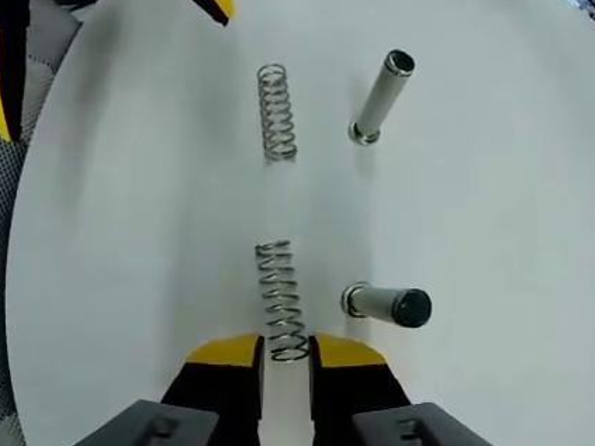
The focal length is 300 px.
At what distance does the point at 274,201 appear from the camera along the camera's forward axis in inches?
5.39

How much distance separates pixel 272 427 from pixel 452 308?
10.3 cm

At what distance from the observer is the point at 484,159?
15.2cm

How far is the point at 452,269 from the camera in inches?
5.33

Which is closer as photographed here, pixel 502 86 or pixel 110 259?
pixel 110 259

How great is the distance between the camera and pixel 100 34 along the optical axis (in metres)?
0.158

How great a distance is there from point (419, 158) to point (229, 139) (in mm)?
100

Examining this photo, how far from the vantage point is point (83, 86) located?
0.146m

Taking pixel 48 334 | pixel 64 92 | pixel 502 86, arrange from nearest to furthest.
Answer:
pixel 48 334, pixel 64 92, pixel 502 86

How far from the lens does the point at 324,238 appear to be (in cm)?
13.5

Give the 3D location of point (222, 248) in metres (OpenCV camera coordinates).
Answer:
(-0.033, 0.011, 0.131)

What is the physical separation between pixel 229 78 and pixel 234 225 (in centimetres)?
8.6

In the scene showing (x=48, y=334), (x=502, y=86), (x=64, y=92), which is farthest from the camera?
(x=502, y=86)

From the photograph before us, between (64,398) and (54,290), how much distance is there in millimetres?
63

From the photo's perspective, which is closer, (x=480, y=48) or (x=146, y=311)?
(x=146, y=311)

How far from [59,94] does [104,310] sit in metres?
0.153

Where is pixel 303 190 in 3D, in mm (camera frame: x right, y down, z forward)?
(3, -15, 139)

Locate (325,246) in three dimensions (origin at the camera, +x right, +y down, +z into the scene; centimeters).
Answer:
(1.3, 1.1, 13.4)

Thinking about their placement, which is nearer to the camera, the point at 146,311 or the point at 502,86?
the point at 146,311

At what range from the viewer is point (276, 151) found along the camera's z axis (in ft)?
0.464

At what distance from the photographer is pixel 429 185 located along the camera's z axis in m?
0.145

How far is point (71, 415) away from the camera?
10.2 cm

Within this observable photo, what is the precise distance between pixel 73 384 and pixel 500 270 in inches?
9.42
